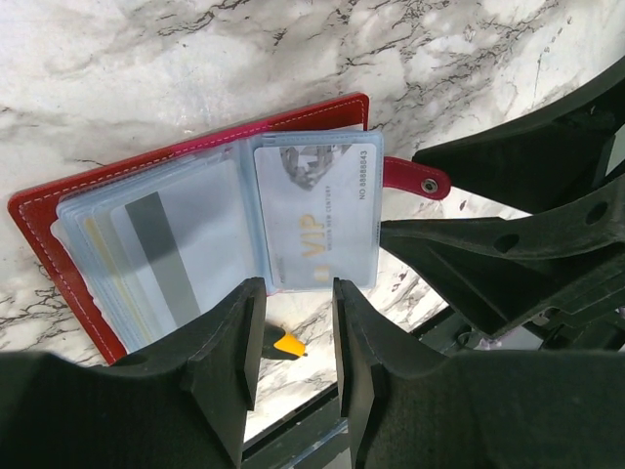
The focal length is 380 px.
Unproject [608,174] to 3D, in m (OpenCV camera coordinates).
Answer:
(0.126, -0.028, 0.163)

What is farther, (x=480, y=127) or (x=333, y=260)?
(x=480, y=127)

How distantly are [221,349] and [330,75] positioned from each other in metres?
0.142

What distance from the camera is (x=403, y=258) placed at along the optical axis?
0.196 metres

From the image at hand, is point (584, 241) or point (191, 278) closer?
point (584, 241)

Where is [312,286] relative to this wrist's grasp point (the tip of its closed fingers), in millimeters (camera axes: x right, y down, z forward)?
(5, 8, 68)

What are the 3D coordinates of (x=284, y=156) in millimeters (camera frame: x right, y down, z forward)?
(-14, -36, 169)

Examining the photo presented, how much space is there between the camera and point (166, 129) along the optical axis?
0.148 meters

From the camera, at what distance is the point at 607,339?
422 millimetres

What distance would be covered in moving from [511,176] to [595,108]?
0.051 meters

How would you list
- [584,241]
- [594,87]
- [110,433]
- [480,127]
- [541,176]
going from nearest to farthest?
[110,433]
[584,241]
[594,87]
[541,176]
[480,127]

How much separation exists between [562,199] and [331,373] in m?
0.228

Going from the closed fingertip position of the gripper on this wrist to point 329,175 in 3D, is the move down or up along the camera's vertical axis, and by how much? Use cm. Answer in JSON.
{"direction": "up", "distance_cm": 4.8}

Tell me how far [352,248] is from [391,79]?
0.307 feet

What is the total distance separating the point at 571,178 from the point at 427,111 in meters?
0.091

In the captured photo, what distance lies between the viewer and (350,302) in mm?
113

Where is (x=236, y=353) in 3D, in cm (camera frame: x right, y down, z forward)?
(-2.1, 3.1, 10.4)

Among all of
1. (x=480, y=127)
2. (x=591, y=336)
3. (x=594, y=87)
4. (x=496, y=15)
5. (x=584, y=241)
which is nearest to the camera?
(x=584, y=241)

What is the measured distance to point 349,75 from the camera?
0.188m

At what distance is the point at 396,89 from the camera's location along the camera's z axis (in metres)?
0.212

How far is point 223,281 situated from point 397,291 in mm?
188

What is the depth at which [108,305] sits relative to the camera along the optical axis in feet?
0.511

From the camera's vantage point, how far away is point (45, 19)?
11.2cm

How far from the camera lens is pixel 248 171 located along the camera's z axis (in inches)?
6.70

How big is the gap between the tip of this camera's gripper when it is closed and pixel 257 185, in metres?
0.055

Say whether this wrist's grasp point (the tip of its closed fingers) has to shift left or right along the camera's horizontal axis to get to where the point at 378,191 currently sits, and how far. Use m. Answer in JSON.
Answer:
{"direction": "right", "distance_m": 0.036}

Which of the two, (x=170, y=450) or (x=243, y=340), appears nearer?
(x=170, y=450)
